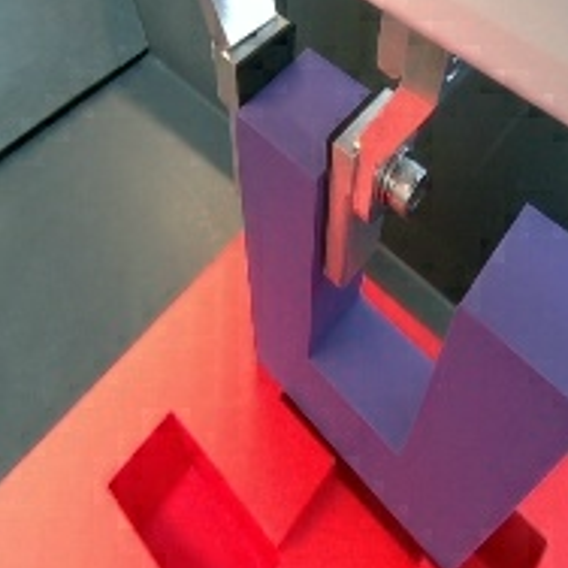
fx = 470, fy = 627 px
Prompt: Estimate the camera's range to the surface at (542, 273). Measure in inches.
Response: 4.2 in

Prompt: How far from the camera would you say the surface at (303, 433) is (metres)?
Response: 0.191 m

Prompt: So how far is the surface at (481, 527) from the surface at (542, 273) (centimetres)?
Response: 6.5 cm

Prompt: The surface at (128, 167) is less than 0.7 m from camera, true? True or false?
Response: True

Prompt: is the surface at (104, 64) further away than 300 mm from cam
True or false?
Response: True

